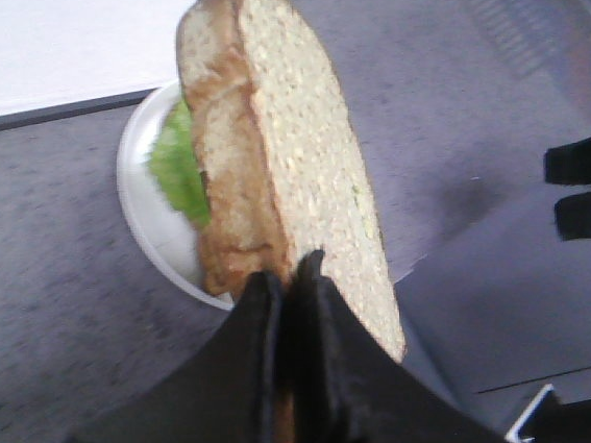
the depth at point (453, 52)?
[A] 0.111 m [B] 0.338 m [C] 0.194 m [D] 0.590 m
[D]

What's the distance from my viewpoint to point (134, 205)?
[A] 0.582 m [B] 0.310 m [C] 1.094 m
[B]

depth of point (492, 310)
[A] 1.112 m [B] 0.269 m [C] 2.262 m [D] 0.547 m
[A]

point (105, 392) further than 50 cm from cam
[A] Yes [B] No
[B]

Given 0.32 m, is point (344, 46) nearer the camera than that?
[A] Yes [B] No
[B]

